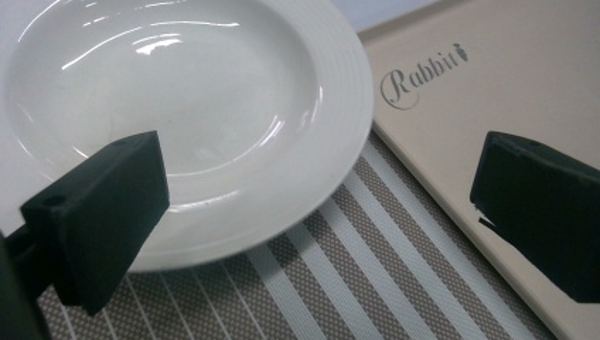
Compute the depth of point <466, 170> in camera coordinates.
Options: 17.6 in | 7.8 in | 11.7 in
7.8 in
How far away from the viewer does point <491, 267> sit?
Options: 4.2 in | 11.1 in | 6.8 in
6.8 in
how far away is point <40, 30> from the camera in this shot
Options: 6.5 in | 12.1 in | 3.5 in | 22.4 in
6.5 in
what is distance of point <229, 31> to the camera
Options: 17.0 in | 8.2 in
8.2 in
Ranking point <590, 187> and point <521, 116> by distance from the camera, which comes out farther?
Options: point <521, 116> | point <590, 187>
point <521, 116>
